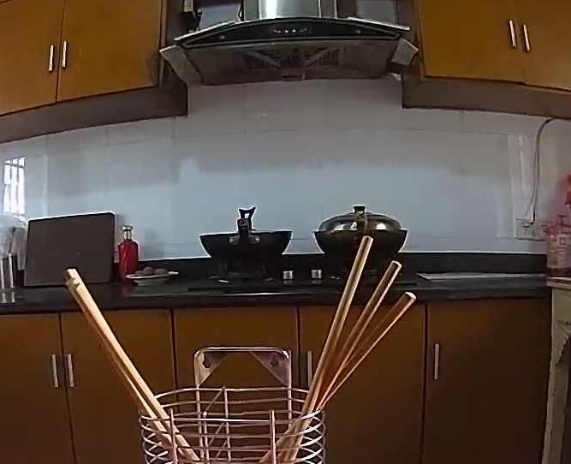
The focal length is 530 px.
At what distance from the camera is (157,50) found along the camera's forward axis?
178.2cm

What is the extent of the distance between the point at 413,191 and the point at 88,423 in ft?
4.894

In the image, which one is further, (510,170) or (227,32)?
(510,170)

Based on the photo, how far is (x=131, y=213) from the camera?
2.146 metres

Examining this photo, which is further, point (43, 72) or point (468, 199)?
point (468, 199)

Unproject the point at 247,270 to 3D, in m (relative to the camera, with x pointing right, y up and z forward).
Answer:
(-0.127, -0.128, 1.777)

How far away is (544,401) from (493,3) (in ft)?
4.655

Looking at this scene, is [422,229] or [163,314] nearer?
[163,314]

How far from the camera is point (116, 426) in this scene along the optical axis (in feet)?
5.009

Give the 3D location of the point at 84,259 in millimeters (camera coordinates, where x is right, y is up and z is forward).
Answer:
(-828, -91, 2066)

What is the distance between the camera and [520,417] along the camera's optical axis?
4.797ft

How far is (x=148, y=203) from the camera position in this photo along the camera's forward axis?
84.43 inches

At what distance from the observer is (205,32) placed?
5.592 feet

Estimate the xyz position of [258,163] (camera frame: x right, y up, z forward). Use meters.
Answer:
(-0.106, 0.281, 2.125)

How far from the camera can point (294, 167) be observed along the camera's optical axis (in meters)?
2.116

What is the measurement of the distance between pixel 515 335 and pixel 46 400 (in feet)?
4.974

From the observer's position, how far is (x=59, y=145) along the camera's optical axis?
7.188 ft

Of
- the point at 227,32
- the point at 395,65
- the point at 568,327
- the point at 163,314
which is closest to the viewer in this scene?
the point at 568,327

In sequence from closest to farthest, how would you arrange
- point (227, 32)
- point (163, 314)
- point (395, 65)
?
1. point (163, 314)
2. point (227, 32)
3. point (395, 65)

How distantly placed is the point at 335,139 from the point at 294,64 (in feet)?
1.162

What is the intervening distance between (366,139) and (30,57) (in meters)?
1.379

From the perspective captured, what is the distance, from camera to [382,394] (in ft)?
4.895

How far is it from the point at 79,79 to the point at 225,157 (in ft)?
2.208
